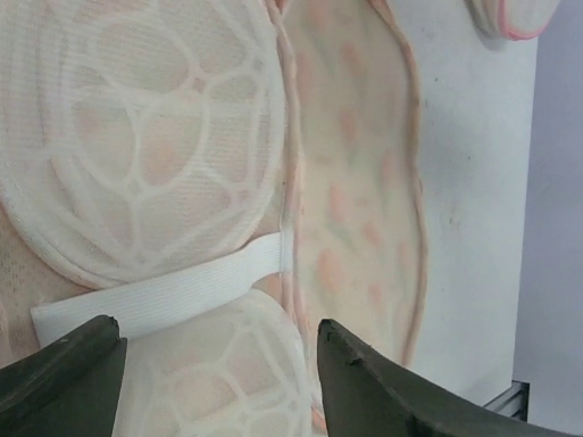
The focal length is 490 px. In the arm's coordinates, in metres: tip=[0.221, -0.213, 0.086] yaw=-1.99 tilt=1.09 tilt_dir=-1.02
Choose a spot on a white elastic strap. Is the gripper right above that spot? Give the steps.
White elastic strap: at (153, 304)
Spot straight below the gripper: (85, 303)
Offset right in the picture ~ 0.034 m
Offset up in the picture ~ -0.003 m
Picture right, in the arm's axes = (cos(yaw), sin(yaw)) = (cos(-1.99), sin(-1.99)) = (-0.407, -0.913)
Picture up, in the arm's axes = (-sin(yaw), cos(yaw)) = (0.913, -0.407)
Move = offset right * picture right + offset up * picture up = 0.034 * (-0.407, -0.913) + (-0.003) * (0.913, -0.407) = (-0.017, -0.030) m
Goal = tip + move = (0.221, -0.213) + (-0.017, -0.030) = (0.204, -0.243) m
Distance to move = sqrt((-0.017)**2 + (-0.030)**2) = 0.034 m
Lined up (within 0.02 m)? 0.034 >= 0.02, so no
